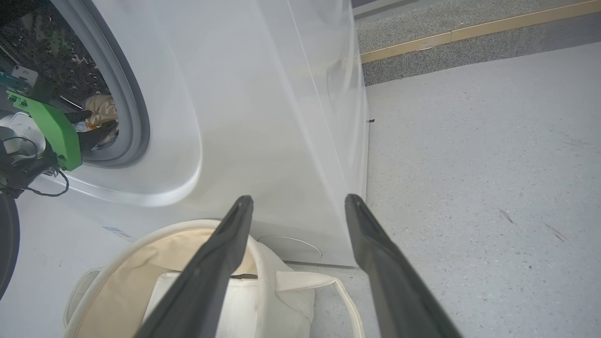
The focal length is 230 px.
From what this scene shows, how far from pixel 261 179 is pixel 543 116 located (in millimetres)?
691

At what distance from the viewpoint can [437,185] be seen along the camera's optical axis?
1.619 feet

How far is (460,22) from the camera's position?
680mm

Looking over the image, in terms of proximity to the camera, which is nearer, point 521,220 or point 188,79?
point 188,79

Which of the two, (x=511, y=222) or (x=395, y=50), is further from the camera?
(x=395, y=50)

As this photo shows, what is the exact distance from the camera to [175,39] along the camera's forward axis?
5.80 inches

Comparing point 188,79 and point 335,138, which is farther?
point 335,138

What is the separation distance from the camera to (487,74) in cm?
66.7

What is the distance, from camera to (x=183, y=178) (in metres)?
0.32

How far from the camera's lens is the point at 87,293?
12.70 inches

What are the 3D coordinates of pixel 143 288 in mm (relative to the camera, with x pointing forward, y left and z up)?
(383, 261, -203)

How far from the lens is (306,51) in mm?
196

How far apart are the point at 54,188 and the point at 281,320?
0.48m

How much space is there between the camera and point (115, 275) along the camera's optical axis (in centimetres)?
35.3

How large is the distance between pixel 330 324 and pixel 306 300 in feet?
0.28

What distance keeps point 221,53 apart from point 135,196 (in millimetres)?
350

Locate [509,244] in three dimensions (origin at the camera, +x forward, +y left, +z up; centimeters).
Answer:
(38.2, -35.9, -12.9)
